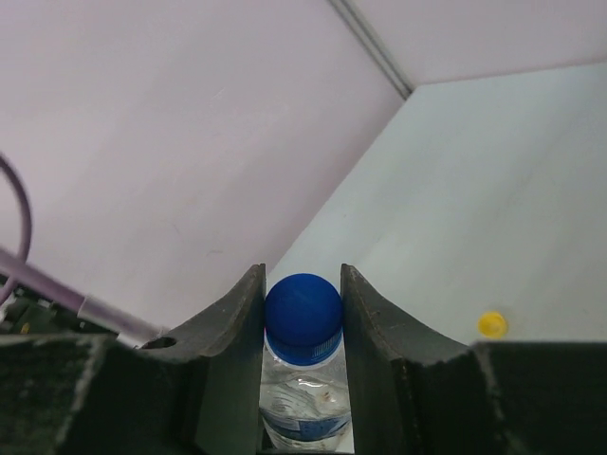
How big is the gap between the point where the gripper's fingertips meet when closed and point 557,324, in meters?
0.353

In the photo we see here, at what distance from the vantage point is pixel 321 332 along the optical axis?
12.6 cm

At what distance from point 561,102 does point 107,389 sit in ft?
2.231

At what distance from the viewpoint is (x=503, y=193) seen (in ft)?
1.724

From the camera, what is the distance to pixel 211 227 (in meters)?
0.846

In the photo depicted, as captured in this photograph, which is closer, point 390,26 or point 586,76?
point 586,76

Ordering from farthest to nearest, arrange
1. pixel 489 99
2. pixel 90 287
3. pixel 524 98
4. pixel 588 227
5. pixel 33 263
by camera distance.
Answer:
1. pixel 90 287
2. pixel 33 263
3. pixel 489 99
4. pixel 524 98
5. pixel 588 227

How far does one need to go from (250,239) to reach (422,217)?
0.429 meters

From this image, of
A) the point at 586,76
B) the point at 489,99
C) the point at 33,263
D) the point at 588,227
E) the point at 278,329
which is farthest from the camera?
the point at 33,263

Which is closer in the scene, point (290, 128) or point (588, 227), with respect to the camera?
point (588, 227)

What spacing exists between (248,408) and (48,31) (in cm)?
79.8

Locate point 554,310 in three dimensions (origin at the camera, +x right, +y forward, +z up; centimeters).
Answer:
(26.0, 38.7, -8.5)

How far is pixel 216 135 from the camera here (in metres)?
0.797

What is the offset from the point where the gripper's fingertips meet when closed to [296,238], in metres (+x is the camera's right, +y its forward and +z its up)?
(-0.027, 0.788, -0.005)

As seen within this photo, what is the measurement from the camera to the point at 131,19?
68.1 cm

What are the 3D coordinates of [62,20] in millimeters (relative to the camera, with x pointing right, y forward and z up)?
(-430, 643, 367)

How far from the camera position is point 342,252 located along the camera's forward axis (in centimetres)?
71.8

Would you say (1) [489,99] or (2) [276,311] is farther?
(1) [489,99]

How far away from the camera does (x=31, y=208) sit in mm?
695

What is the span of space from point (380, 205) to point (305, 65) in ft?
1.219

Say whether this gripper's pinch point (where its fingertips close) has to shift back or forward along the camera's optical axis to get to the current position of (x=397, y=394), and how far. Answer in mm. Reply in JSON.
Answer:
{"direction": "back", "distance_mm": 92}

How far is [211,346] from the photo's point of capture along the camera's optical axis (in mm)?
71

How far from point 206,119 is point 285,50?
0.233 m

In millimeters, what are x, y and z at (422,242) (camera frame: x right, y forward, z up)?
(181, 583, -20)

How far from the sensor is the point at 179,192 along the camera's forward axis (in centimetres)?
79.8

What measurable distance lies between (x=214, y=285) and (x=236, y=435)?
83.1 centimetres

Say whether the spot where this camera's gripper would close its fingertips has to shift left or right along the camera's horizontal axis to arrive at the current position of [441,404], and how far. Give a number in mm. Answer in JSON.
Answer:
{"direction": "right", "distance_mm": 19}
